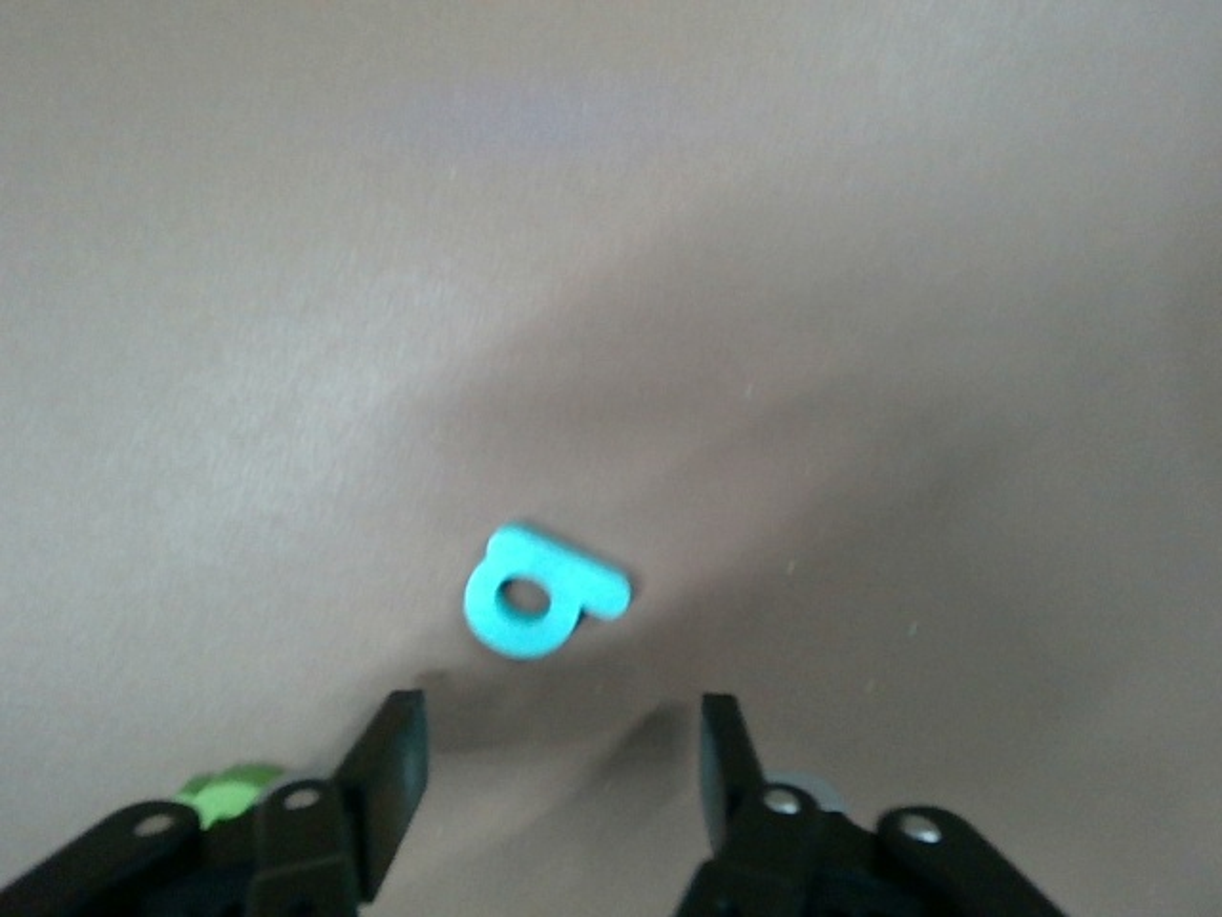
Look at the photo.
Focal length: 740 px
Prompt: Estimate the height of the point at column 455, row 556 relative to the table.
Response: 0.0 cm

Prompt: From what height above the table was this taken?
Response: 16.2 cm

